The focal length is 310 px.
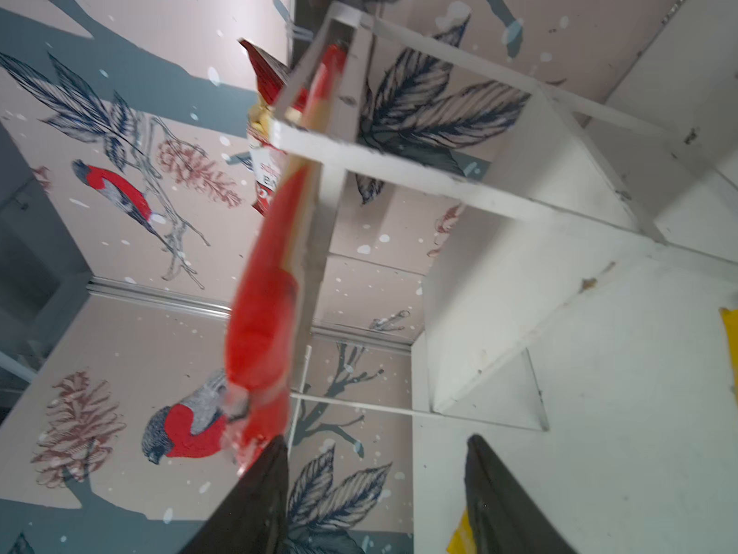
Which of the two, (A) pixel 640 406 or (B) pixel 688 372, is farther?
(A) pixel 640 406

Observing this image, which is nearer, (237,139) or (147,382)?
(237,139)

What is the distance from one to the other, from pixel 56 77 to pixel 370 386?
910 millimetres

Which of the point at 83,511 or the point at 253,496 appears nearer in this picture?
the point at 253,496

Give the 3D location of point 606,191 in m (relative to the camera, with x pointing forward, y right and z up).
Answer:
(0.189, 0.149, 0.050)

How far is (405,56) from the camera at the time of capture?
1.442 ft

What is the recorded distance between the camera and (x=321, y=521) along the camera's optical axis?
0.75m

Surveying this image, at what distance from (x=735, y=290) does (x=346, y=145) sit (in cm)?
33.2

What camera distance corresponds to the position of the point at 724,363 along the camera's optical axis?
9.49 inches

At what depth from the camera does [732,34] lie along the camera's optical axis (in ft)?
0.91

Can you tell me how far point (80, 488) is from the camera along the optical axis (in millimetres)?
683

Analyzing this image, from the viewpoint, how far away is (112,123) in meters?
0.56

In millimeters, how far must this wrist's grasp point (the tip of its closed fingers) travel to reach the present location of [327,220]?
109

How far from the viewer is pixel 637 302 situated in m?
0.32

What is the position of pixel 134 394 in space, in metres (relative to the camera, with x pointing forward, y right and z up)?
(0.797, -0.584, -0.275)

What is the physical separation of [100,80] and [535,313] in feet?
2.30

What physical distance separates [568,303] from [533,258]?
1.92 inches

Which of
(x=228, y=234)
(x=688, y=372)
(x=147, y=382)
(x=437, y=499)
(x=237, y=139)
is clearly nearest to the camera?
(x=688, y=372)

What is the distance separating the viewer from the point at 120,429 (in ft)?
2.47

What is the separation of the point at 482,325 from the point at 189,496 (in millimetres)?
783

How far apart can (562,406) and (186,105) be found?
70.4cm

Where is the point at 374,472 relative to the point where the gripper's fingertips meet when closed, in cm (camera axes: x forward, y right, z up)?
(73.4, 1.4, -43.2)

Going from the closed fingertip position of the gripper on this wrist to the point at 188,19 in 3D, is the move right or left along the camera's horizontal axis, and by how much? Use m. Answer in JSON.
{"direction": "left", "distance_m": 0.251}

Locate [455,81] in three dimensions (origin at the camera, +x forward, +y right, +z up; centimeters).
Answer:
(45.5, 13.0, 27.3)

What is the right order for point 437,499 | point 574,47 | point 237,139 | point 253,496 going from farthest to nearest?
point 437,499 → point 237,139 → point 574,47 → point 253,496

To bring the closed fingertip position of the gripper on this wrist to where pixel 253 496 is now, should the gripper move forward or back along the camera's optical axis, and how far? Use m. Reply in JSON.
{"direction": "back", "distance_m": 0.024}

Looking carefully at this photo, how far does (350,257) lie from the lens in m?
0.76
